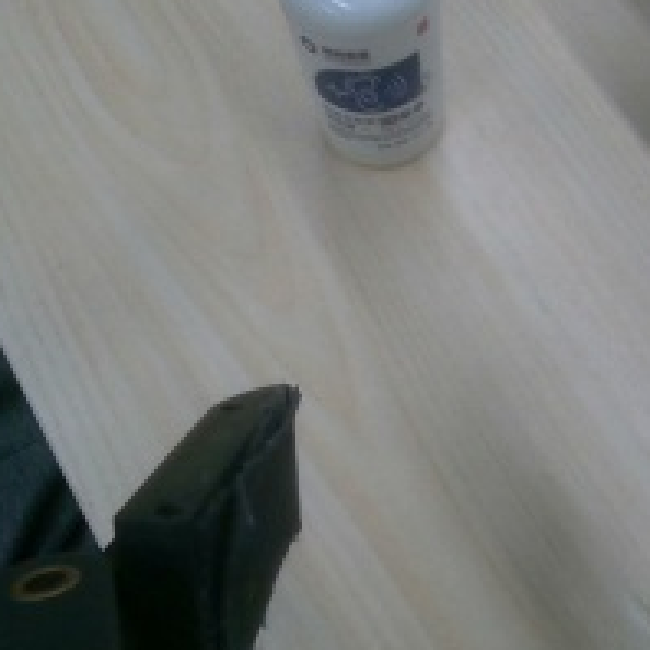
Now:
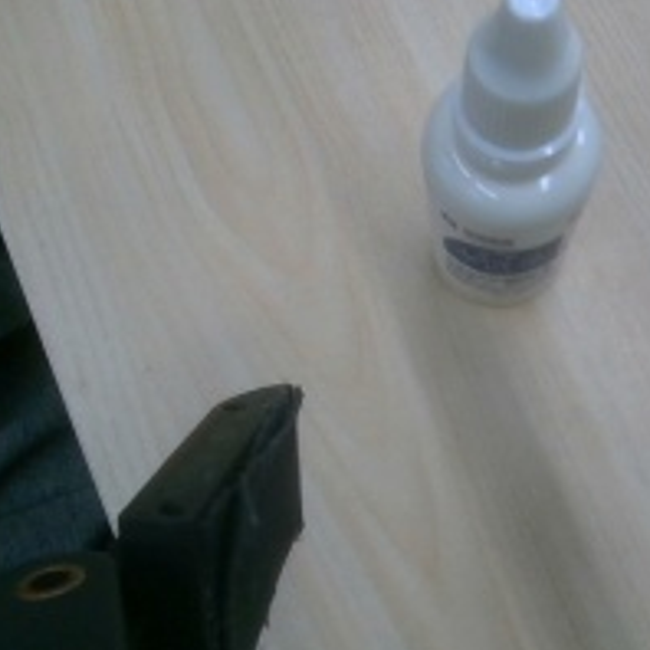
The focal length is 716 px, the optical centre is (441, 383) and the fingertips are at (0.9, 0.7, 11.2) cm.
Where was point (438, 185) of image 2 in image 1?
[295, 12]
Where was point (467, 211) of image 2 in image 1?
[322, 27]
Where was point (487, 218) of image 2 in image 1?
[340, 28]
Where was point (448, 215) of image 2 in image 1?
[306, 38]
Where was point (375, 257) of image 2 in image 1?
[269, 141]
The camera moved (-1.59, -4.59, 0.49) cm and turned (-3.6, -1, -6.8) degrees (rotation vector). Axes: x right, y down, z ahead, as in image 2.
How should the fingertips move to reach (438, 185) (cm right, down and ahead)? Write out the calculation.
In image 1: (295, 12)
Lens distortion: small
Without the rotation = (295, 12) rotated by (3.6, 1, 6.8) degrees = (352, -60)
Parallax in y = -60 - 185 = -245 px
Pixels from centre = -60 - 383 = -443 px
Depth = (focal length * move down - pixels from centre * move ahead) / parallax = (716 * (-4.59) - (-443) * 0.49) / (-245) = (-3286.44 - (-217.07)) / (-245) = -3069.37 / (-245) = 12.5 cm
Right of the camera = (x - centre x) * depth / focal length = (438 - 441) * 12.5 / 716 = -0.1 cm
Down from the camera = (y - centre y) * depth / focal length = (185 - 383) * 12.5 / 716 = -3.5 cm
From the fingertips = (right, down, depth) - fingertips = (-0.1, -3.5, 12.5) - (0.9, 0.7, 11.2) = (-1.0, -4.2, 1.3) cm
Between the fingers? no
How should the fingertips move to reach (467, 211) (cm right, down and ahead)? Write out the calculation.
In image 1: (322, 27)
Lens distortion: small
Without the rotation = (322, 27) rotated by (3.6, 1, 6.8) degrees = (378, -41)
Parallax in y = -41 - 211 = -252 px
Pixels from centre = -41 - 383 = -424 px
Depth = (focal length * move down - pixels from centre * move ahead) / parallax = (716 * (-4.59) - (-424) * 0.49) / (-252) = (-3286.44 - (-207.76)) / (-252) = -3078.68 / (-252) = 12.2 cm
Right of the camera = (x - centre x) * depth / focal length = (467 - 441) * 12.2 / 716 = 0.4 cm
Down from the camera = (y - centre y) * depth / focal length = (211 - 383) * 12.2 / 716 = -2.9 cm
From the fingertips = (right, down, depth) - fingertips = (0.4, -2.9, 12.2) - (0.9, 0.7, 11.2) = (-0.5, -3.6, 1.0) cm
Between the fingers? no
